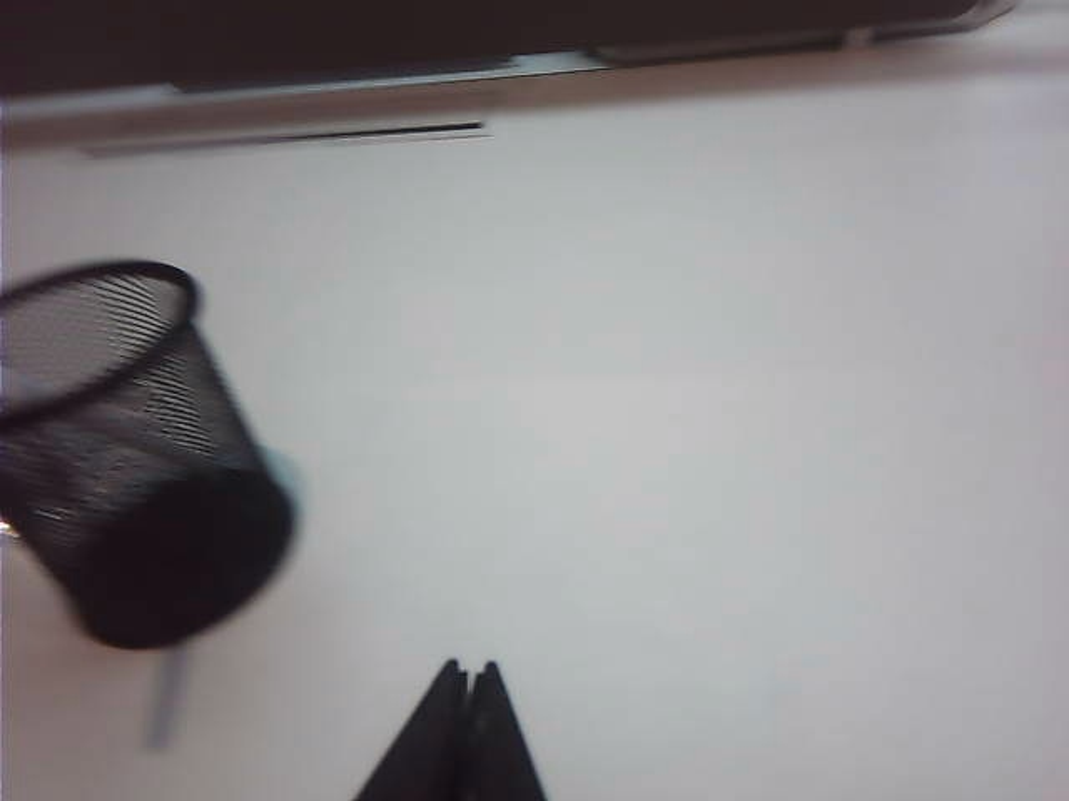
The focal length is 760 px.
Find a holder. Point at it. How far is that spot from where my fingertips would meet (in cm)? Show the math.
Where the fingertips would meet: pixel (473, 693), depth ≈ 9.6 cm
Holder: pixel (144, 458), depth ≈ 23.2 cm
Ahead = object depth − fingertip depth = 23.2 − 9.6 = 13.6 cm
Right of the fingertips ≈ -11.2 cm
Down from the fingertips ≈ -1.9 cm
Straight-line distance = √(ahead² + right² + down²) = √(13.6² + (-11.2)² + (-1.9)²) = 17.7 cm
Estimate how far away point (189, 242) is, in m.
0.514
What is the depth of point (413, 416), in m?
0.336
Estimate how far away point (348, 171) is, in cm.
58.6
